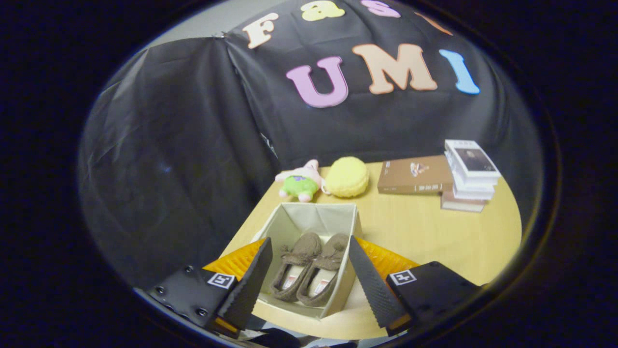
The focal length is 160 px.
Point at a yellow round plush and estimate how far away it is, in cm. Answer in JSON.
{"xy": [348, 173], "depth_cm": 53.5}
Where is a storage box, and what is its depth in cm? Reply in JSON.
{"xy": [297, 218], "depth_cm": 41.0}
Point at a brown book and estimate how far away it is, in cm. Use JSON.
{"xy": [415, 175], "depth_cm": 46.5}
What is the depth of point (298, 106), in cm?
80.6
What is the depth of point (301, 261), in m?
0.34
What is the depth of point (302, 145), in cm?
97.7
